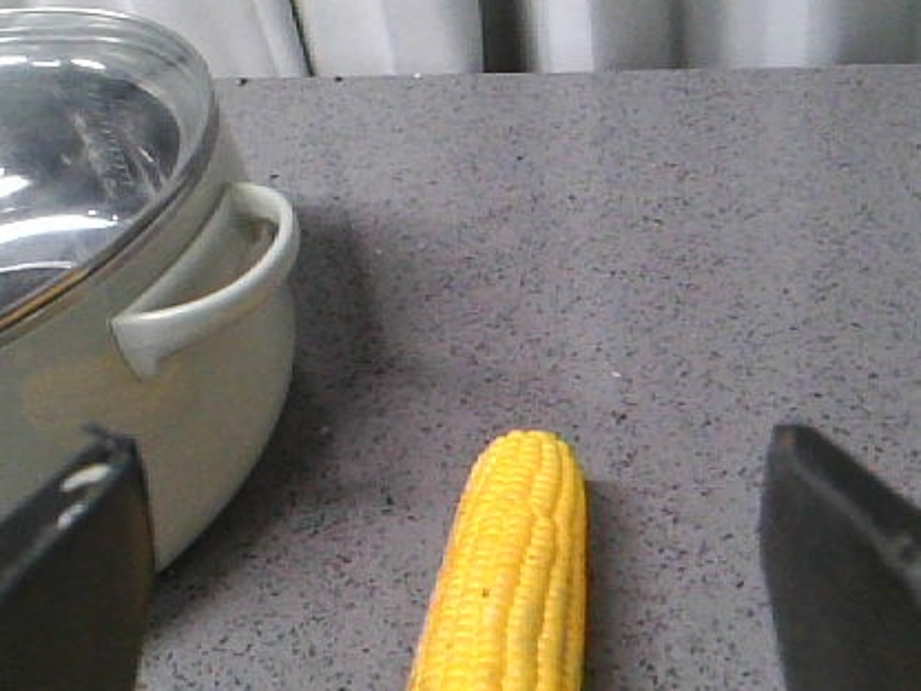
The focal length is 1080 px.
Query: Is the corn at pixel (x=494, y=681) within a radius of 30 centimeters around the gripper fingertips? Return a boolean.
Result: True
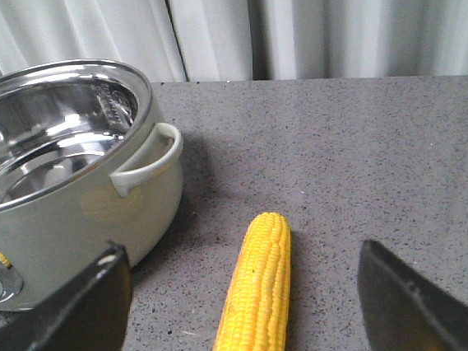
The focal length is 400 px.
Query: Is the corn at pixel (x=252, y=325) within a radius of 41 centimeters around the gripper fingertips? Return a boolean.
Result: True
